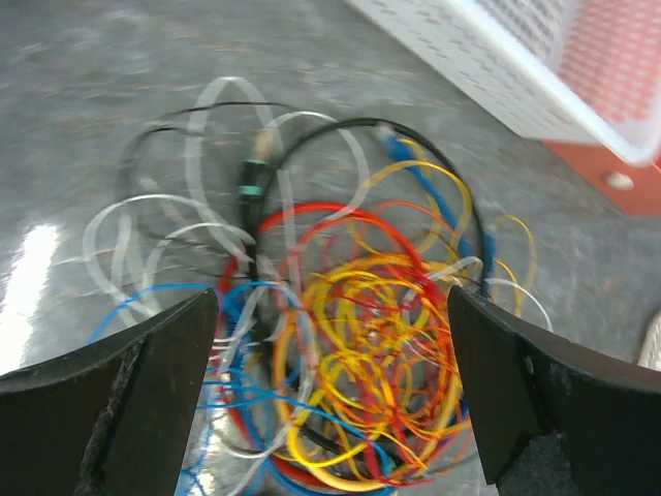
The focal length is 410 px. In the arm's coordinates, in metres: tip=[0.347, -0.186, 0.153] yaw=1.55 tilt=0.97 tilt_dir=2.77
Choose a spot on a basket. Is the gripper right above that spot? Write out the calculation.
Basket: at (517, 47)
Where the gripper would land: (246, 279)
Gap right in the picture ≈ 0.138 m
Gap up in the picture ≈ 0.139 m
Picture right, in the arm's axes = (cos(yaw), sin(yaw)) = (cos(1.55), sin(1.55)) = (0.021, 1.000)
Picture up, in the arm's axes = (-sin(yaw), cos(yaw)) = (-1.000, 0.021)
Move = gap right * picture right + gap up * picture up = 0.138 * (0.021, 1.000) + 0.139 * (-1.000, 0.021) = (-0.136, 0.141) m
Goal = tip + move = (0.347, -0.186) + (-0.136, 0.141) = (0.211, -0.045) m
Length of the move = sqrt((-0.136)^2 + 0.141^2) = 0.196 m
Lined up (within 0.02 m)? 0.196 >= 0.02, so no
